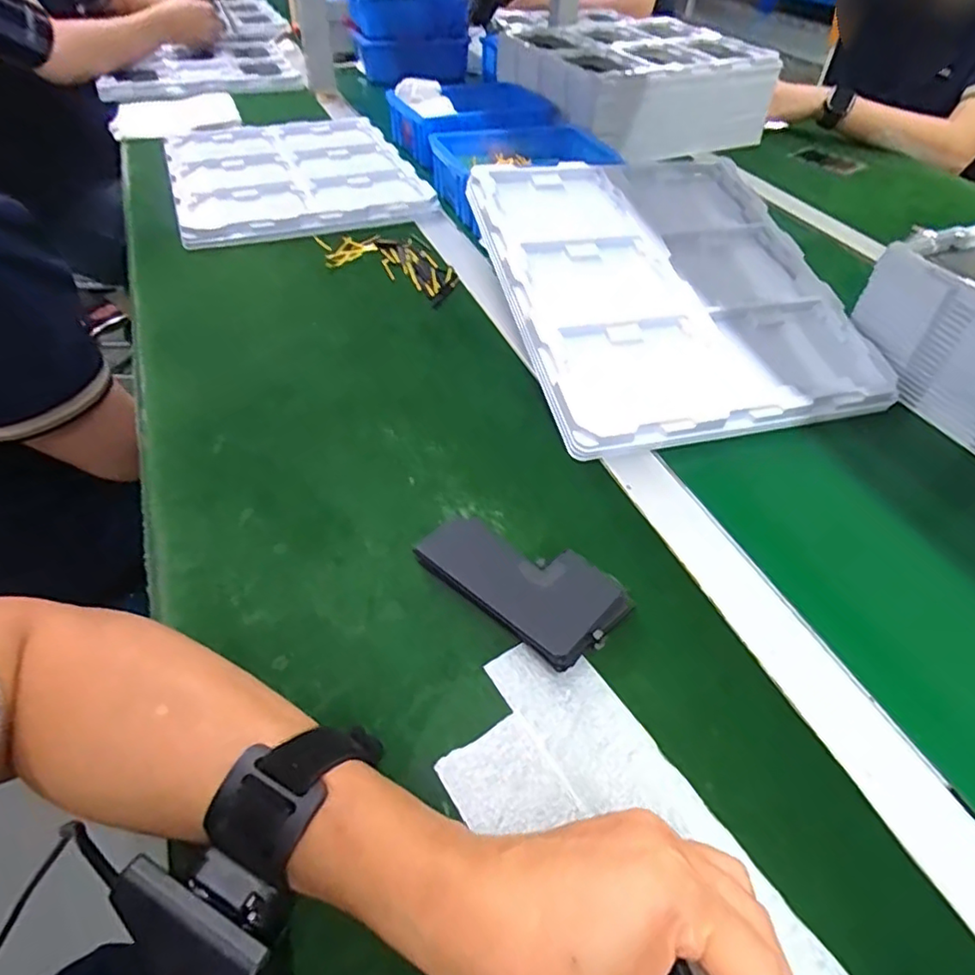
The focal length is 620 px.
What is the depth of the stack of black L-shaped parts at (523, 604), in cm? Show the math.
Edge pixels: (447, 520), (603, 642)
Actual size ≈ 11.5 cm
Size in the image = √((603 - 447)² + (642 - 520)²) = 198 px
Depth = focal length · actual size / size in the image = 620 · 11.5 / 198 = 36.0 cm
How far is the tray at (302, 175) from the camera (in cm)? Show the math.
Edge pixels: (176, 218), (431, 185)
Actual size ≈ 32.6 cm
Size in the image = √((431 - 176)² + (218 - 185)²) = 257 px
Depth = focal length · actual size / size in the image = 620 · 32.6 / 257 = 78.6 cm
